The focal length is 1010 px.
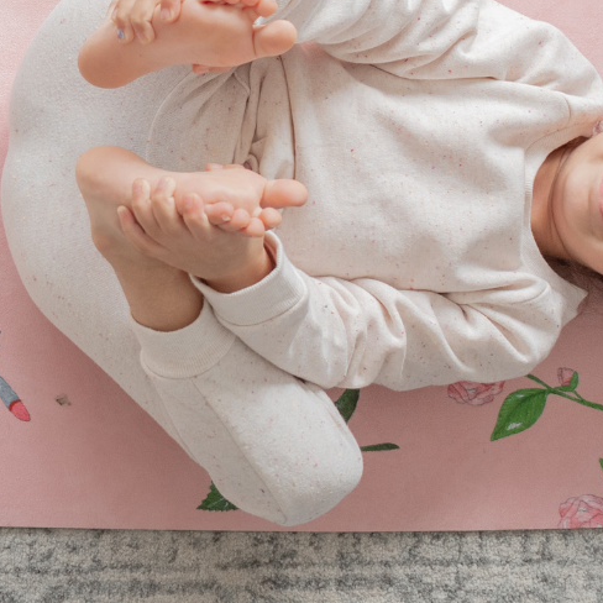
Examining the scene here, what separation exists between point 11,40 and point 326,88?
34 centimetres

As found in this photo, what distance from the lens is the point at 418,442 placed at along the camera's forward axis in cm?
103

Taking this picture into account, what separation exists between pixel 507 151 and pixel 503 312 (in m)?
0.14

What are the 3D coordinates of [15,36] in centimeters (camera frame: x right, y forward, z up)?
(-29, 99, 27)

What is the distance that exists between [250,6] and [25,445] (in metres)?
0.51

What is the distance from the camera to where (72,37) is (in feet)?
2.84

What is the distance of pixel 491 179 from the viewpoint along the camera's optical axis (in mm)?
874

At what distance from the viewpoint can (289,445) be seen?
0.87 meters

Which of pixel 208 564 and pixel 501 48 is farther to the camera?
pixel 208 564

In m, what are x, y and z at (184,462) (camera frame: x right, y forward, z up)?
(-0.11, 1.02, -0.15)

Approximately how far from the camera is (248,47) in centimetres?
74

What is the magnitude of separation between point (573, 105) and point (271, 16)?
32cm

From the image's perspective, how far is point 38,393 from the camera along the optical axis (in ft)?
3.30

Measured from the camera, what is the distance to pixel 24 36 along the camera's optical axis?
99 cm

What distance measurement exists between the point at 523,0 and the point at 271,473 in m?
0.53

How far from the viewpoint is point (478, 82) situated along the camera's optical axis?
883 millimetres

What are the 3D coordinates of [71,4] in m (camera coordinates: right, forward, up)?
(-0.21, 0.87, 0.26)

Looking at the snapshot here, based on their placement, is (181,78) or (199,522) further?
(199,522)

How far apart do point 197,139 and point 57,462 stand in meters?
0.36

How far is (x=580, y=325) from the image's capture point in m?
1.03

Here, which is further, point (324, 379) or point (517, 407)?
point (517, 407)
